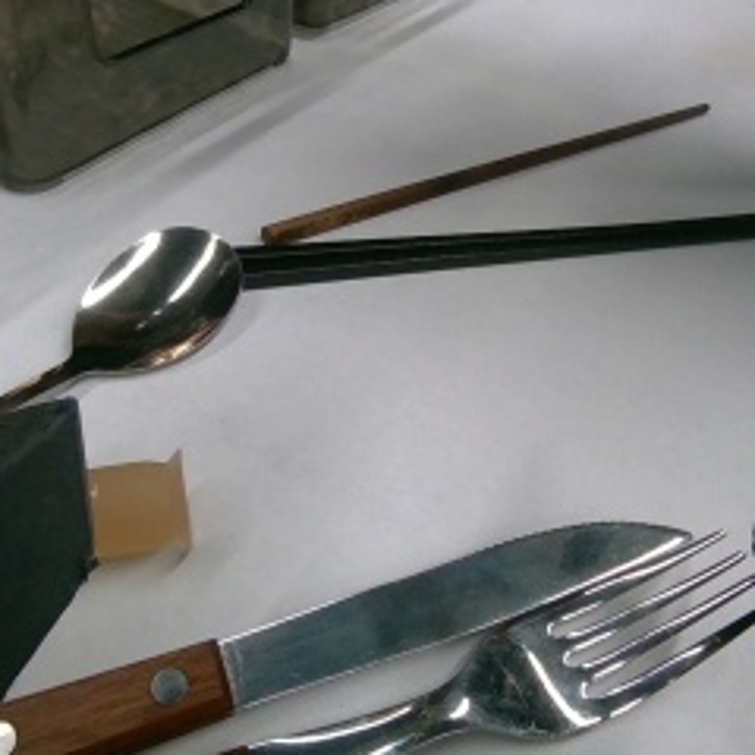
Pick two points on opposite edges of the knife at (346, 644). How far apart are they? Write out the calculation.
Physical size: about 1.2 cm
Opposite edges: (334, 604), (354, 667)
Size in pixels = sqrt((354 - 334)^2 + (667 - 604)^2) = 66 px
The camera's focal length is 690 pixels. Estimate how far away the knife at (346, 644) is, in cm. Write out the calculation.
Depth = focal length * physical size / size in pixels = 690 * 1.2 / 66 = 12.5 cm
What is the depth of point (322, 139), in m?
0.262
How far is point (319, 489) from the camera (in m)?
0.157
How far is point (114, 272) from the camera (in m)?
0.183
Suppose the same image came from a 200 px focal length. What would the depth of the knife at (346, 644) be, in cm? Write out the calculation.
Depth = focal length * physical size / size in pixels = 200 * 1.2 / 66 = 3.6 cm
